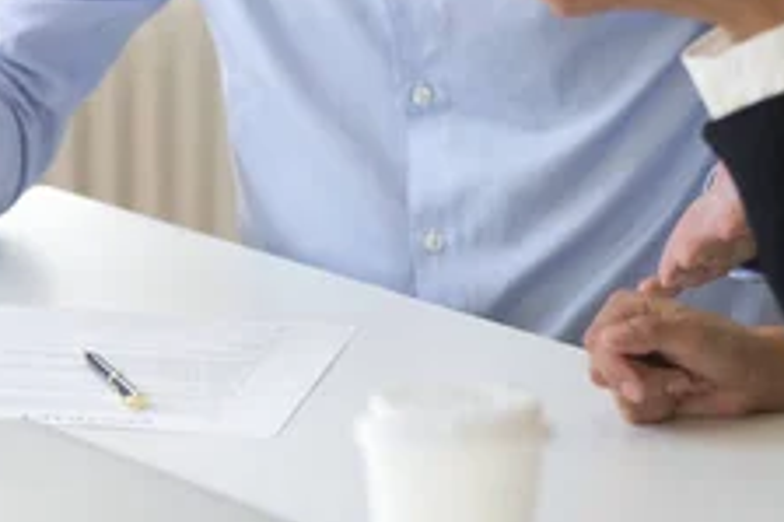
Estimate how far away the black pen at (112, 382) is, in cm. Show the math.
Opposite edges: (85, 350), (146, 410)
Actual size across the line of sight ≈ 4.1 cm
Size in pixels = √((146 − 85)² + (410 − 350)²) = 86 px
Focal length ≈ 4820 px
Depth = focal length × actual size / size in pixels = 4820 × 4.1 / 86 = 229.8 cm
